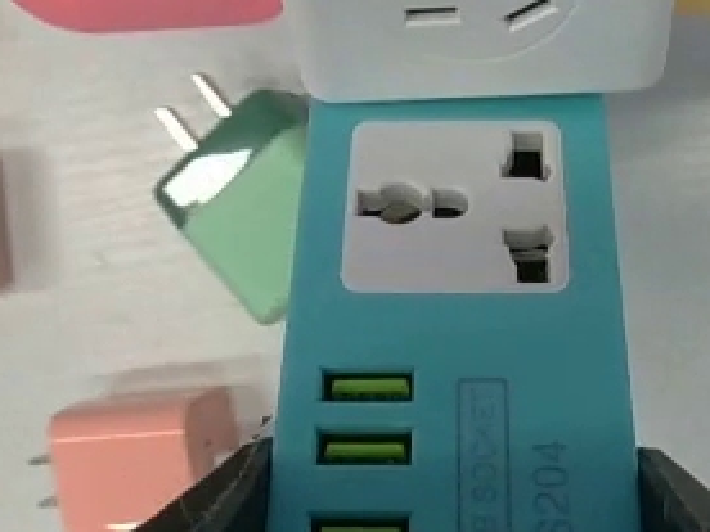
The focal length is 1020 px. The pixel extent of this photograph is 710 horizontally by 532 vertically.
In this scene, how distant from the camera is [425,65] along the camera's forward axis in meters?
0.153

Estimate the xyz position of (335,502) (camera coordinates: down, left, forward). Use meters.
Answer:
(0.030, 0.002, 0.129)

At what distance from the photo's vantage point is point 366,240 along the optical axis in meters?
0.150

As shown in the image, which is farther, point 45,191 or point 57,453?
point 45,191

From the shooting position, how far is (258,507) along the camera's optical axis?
0.417 ft

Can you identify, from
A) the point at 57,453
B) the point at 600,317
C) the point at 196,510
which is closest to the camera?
the point at 196,510

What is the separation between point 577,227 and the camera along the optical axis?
0.147 metres

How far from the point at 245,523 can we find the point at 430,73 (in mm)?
73

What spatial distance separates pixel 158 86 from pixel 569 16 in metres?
0.162

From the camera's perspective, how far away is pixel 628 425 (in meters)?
0.130

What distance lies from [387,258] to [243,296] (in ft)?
0.355

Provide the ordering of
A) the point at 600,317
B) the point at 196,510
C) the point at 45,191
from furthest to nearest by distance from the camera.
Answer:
the point at 45,191
the point at 600,317
the point at 196,510

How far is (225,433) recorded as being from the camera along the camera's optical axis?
0.277 m

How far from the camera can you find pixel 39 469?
0.308 metres

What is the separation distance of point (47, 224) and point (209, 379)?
0.064m

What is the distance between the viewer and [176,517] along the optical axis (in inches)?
4.43

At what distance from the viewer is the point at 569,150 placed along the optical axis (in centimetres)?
15.4

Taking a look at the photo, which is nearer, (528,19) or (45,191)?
(528,19)

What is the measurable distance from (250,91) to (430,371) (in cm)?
15.2

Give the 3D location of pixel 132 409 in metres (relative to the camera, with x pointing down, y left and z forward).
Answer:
(0.038, 0.057, 0.268)

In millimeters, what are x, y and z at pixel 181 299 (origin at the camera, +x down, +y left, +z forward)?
(10, 47, 286)
